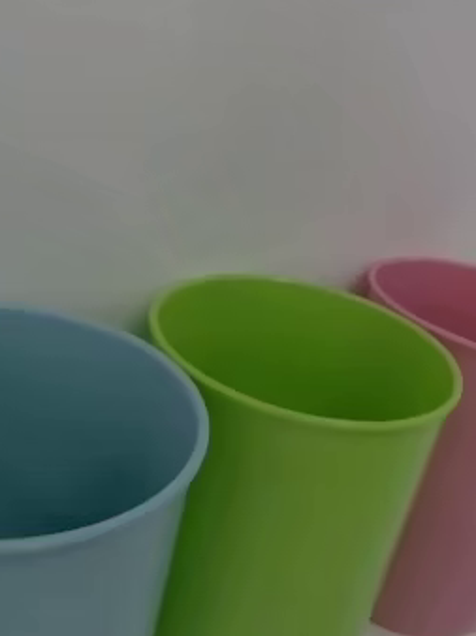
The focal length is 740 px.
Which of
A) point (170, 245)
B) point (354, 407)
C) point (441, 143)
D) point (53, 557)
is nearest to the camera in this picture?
point (53, 557)

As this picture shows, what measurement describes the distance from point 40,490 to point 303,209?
230 mm

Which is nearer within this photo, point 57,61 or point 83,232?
point 57,61

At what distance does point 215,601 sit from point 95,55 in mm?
272

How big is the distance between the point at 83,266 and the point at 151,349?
7.0 cm

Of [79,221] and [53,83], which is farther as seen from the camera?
[79,221]

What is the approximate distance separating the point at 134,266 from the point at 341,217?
15.8 cm

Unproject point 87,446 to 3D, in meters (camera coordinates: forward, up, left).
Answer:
(0.368, -0.063, 0.074)

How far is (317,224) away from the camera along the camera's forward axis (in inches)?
19.06

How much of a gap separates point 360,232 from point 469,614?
0.277 metres

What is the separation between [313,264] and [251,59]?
0.505ft

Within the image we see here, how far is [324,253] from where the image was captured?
0.501 meters

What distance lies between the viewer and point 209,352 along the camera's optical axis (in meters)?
0.454

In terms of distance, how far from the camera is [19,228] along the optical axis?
0.356 metres

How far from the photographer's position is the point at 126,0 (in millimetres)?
339

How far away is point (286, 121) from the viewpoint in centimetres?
43.1

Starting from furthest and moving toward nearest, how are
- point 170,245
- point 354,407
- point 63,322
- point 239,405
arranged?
point 354,407 > point 170,245 > point 63,322 > point 239,405

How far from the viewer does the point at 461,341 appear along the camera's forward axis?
1.436 feet

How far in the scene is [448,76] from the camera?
1.643ft

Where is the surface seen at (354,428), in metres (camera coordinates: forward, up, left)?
(0.324, -0.047, -0.050)

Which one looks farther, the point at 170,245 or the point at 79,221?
the point at 170,245

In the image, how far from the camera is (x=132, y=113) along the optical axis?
367mm

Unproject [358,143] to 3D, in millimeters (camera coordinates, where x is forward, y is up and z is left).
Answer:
(475, 113, -78)
